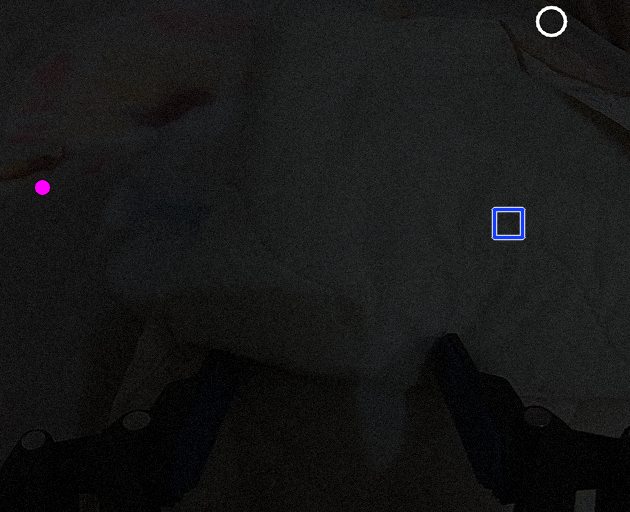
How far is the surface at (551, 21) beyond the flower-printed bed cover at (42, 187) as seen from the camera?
15.5 centimeters
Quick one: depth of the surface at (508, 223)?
11.2 centimeters
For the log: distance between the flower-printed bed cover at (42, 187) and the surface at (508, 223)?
21.9 centimeters
